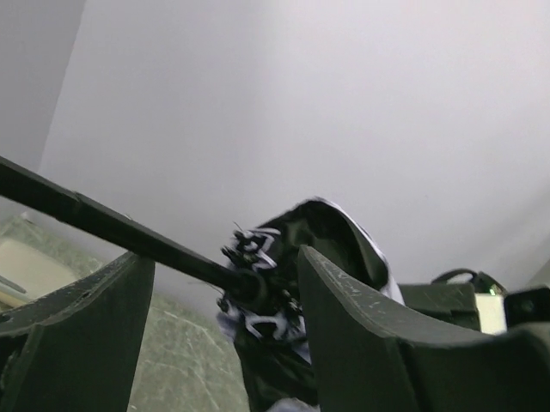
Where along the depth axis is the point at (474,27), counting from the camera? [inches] 24in from the camera.
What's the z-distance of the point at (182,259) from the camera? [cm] Roughly 13cm from the viewpoint.
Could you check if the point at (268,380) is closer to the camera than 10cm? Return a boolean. false
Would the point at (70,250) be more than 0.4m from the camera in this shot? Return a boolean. true
